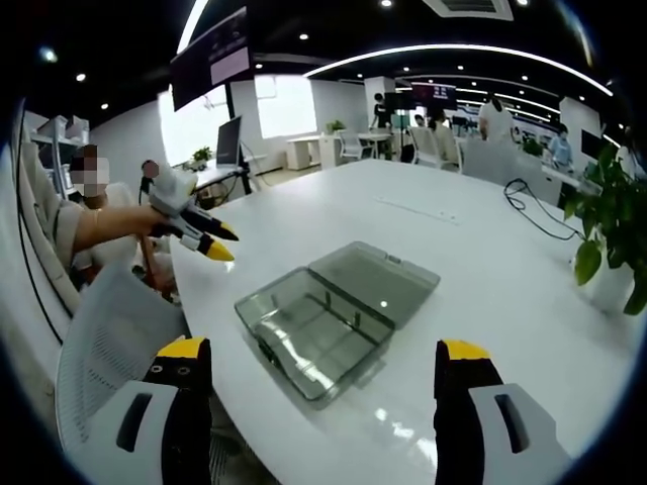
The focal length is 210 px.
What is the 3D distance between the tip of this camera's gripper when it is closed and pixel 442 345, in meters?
0.068

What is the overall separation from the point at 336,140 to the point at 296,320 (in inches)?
149.05

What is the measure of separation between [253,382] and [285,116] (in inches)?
216.06

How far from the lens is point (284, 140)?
4.689m

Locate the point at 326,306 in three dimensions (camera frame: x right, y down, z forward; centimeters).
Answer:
(0.3, 8.4, 29.3)

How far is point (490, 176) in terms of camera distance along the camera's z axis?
32.18 inches

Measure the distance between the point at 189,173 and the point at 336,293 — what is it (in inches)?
11.88

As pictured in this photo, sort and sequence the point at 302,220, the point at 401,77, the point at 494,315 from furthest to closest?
the point at 401,77, the point at 302,220, the point at 494,315

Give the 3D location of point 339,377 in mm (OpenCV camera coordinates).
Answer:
(16, 142, 202)

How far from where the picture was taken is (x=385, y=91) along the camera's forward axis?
4.295 m

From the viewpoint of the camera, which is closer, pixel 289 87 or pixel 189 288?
pixel 189 288

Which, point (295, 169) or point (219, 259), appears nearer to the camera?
point (219, 259)

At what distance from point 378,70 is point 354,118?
1725mm

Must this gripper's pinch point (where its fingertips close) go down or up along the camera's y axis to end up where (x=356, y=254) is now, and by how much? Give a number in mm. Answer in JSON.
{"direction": "up", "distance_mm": 50}

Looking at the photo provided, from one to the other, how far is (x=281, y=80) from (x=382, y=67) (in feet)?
8.493

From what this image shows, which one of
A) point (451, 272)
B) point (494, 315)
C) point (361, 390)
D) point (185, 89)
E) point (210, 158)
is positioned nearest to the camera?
point (361, 390)

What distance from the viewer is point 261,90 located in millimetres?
3907

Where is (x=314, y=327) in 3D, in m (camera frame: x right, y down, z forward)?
(-0.012, 0.105, 0.265)

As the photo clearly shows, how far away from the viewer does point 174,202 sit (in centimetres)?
26.7

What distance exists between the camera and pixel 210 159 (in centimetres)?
286.3

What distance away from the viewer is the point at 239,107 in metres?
3.834

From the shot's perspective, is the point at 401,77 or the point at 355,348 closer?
the point at 355,348

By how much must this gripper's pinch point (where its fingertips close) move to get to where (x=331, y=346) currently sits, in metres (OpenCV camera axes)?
(0.004, 0.057, 0.113)

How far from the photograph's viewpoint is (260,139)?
4.383 meters

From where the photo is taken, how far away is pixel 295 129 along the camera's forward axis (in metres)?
4.734

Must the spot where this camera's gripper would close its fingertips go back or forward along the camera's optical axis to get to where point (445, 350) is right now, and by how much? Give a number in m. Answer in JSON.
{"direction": "back", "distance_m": 0.036}

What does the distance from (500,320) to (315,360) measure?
26.3 cm
